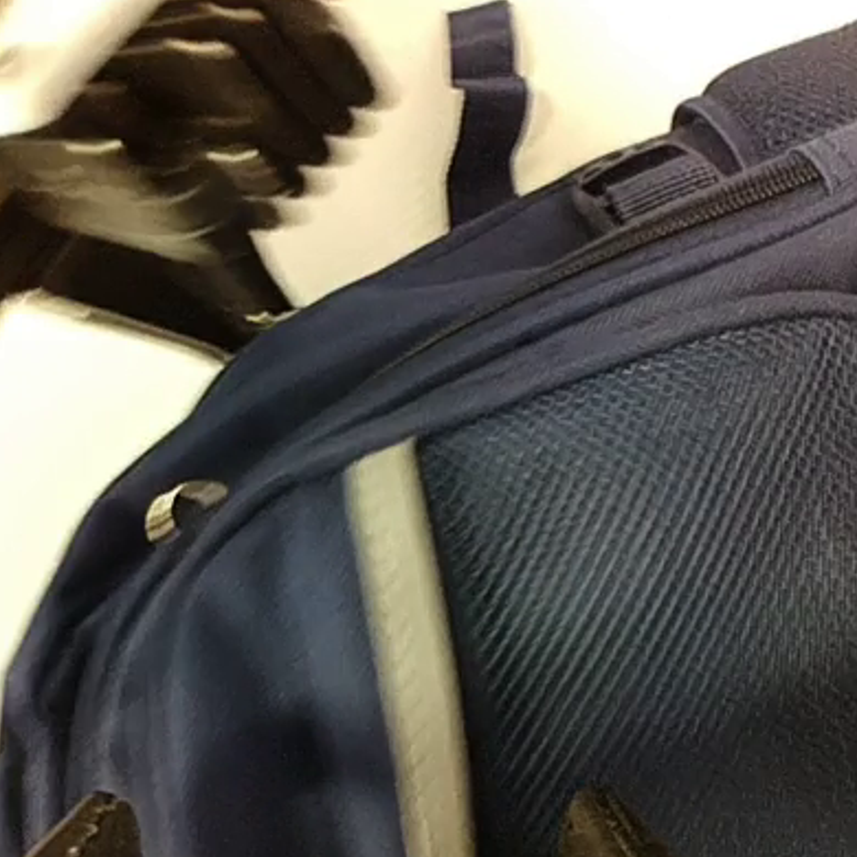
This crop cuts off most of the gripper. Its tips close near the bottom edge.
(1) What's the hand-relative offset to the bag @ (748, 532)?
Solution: Right by 7 cm, up by 2 cm, forward by 4 cm
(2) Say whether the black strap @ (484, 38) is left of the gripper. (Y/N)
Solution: N
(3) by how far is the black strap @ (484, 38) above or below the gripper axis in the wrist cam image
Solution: Up by 11 cm
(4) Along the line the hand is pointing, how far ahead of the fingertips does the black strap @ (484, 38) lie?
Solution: Approximately 23 cm
